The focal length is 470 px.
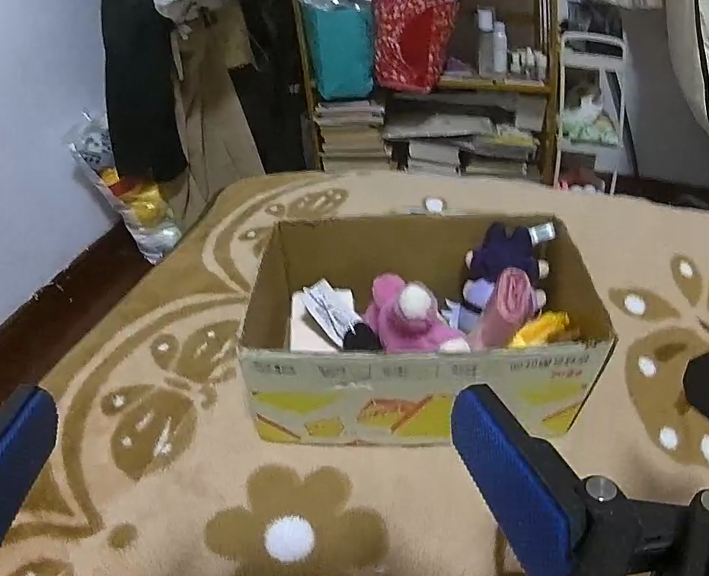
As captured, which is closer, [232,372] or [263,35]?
[232,372]

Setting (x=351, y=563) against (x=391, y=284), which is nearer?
(x=351, y=563)

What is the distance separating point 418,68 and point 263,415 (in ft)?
3.318

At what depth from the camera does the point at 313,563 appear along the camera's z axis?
0.888ft

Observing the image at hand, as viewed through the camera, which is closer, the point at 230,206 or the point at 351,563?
the point at 351,563

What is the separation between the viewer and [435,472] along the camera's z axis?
327mm

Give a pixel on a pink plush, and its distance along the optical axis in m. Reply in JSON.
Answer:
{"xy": [401, 323], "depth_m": 0.292}

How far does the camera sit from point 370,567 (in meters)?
0.270

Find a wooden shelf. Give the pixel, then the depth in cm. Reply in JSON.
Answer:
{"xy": [495, 85], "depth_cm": 112.7}

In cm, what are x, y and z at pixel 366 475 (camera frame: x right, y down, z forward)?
(1.4, 13.7, 32.7)

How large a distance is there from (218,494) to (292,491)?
0.053 meters

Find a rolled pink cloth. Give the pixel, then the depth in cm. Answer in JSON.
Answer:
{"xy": [508, 311], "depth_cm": 25.9}

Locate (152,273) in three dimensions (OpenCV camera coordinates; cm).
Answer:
(-25.1, -1.6, 55.1)

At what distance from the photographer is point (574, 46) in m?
1.027

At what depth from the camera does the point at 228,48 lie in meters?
1.100

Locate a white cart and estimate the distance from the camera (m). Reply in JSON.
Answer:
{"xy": [592, 98], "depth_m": 1.117}

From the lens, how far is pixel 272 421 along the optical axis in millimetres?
327

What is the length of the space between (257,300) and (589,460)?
28.7 centimetres

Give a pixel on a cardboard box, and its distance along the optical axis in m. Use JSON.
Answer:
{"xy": [421, 391], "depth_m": 0.295}

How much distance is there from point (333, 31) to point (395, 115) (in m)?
0.315

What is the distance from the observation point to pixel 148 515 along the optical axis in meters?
0.291

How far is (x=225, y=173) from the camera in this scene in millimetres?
1276

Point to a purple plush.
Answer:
(498,263)
